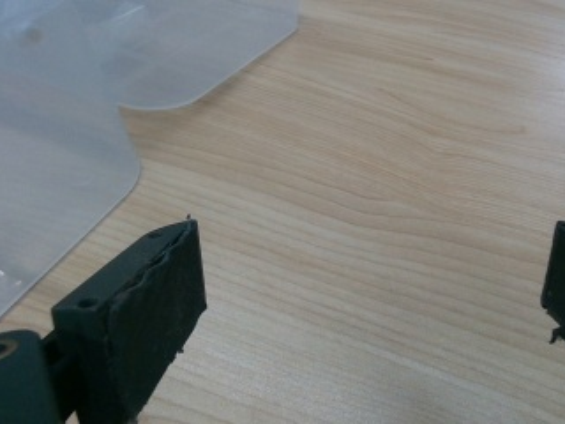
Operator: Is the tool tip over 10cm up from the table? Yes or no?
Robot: No
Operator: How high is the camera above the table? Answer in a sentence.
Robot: The camera is at 14.7cm.
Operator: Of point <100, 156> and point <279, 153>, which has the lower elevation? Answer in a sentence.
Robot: It's point <279, 153>.
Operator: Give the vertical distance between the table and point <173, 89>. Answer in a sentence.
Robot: It's 1.5cm up.
